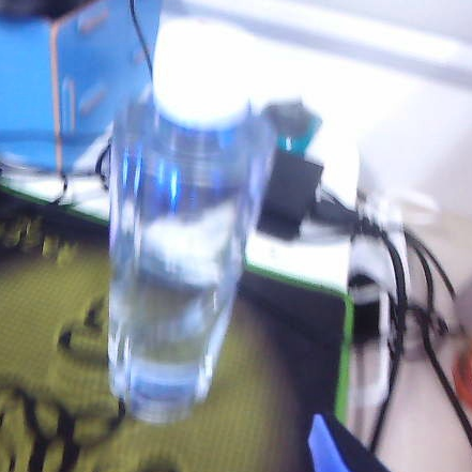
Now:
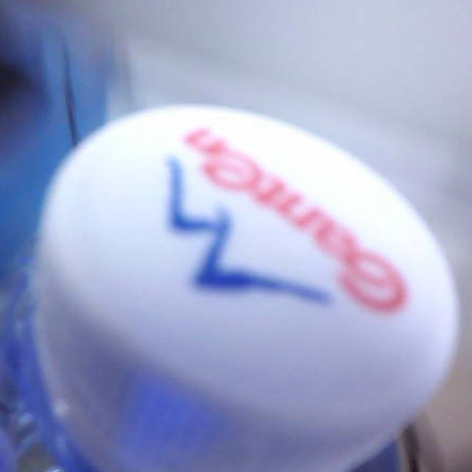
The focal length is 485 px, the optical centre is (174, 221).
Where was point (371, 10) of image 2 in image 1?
out of view
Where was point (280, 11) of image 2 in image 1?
out of view
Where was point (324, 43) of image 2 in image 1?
out of view
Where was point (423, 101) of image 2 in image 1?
out of view
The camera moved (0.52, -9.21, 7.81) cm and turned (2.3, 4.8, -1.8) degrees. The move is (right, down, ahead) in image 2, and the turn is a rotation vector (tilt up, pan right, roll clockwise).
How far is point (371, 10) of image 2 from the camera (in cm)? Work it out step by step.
In image 1: out of view, so can't triangulate
Estimated depth ≈ 34.6 cm
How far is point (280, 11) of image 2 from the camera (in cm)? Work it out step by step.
In image 1: out of view, so can't triangulate
Estimated depth ≈ 36.2 cm
